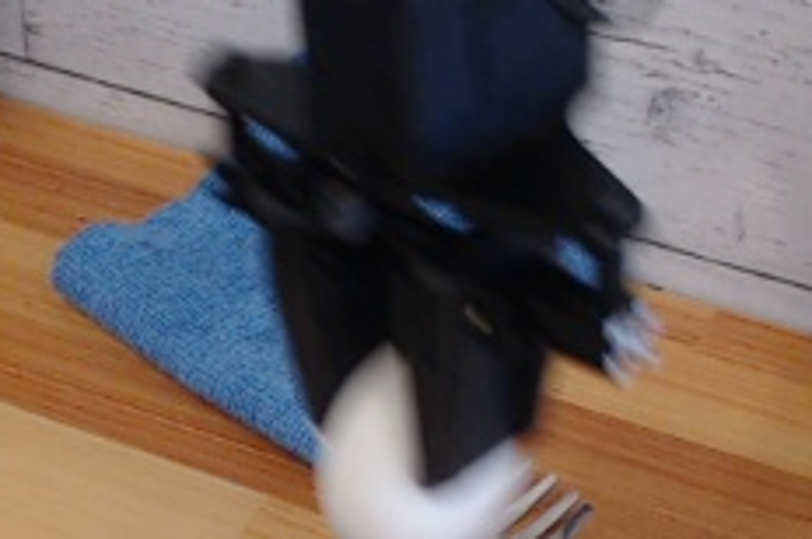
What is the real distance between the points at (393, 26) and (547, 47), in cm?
3.7
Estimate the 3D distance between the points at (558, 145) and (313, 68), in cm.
4.4
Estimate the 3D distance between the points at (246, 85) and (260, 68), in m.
0.007
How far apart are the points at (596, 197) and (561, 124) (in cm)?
2.7
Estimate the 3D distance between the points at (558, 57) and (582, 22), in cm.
0.8
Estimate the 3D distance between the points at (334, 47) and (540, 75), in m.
0.04
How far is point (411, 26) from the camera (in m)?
0.34
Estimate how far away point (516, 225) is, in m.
0.35
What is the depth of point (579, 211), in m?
0.34
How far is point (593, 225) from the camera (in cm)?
34.1
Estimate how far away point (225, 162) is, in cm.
40.8
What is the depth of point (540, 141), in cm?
36.5
